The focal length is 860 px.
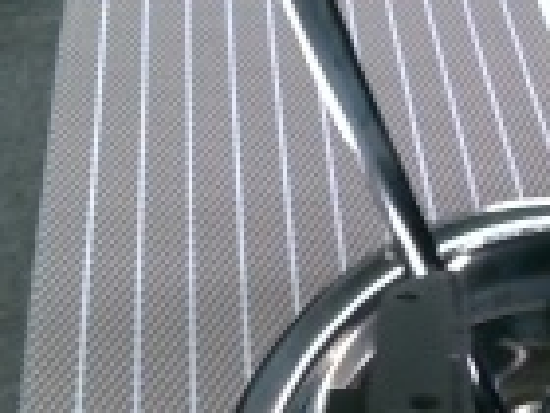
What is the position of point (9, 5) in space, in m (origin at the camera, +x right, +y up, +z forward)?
(-0.373, 0.285, 1.369)

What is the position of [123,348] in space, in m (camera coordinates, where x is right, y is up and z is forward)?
(-0.035, -0.034, 0.213)

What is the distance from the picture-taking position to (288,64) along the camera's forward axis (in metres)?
0.271

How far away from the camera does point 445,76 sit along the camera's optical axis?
264 mm

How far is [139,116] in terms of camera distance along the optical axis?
0.262 meters

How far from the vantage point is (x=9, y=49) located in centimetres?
131.1

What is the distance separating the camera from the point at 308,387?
0.144m

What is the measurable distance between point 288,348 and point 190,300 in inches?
3.00

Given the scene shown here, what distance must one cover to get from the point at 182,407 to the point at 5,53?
118.2 cm

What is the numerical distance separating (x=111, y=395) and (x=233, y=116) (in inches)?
3.63

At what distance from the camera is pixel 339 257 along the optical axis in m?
0.223

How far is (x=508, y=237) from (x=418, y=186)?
0.255 feet

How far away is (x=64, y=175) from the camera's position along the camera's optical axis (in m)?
0.250

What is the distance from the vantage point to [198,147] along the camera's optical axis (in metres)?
0.252

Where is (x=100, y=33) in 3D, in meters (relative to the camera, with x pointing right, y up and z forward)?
(-0.052, 0.052, 0.286)

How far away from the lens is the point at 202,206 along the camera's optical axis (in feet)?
0.783

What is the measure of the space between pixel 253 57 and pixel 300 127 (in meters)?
0.034
